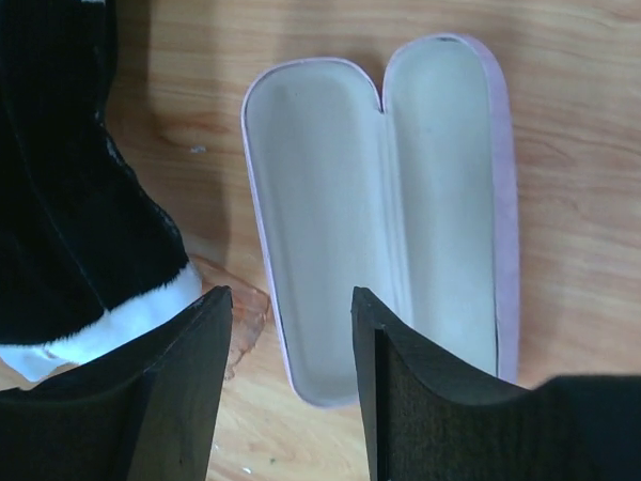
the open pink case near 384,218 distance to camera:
21.3 cm
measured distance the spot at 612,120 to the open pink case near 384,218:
9.7 cm
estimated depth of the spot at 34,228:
17.9 cm
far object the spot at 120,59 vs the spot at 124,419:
the spot at 120,59
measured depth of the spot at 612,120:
17.6 cm
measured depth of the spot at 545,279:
20.4 cm
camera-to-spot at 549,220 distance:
19.5 cm
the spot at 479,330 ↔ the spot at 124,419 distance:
17.7 cm
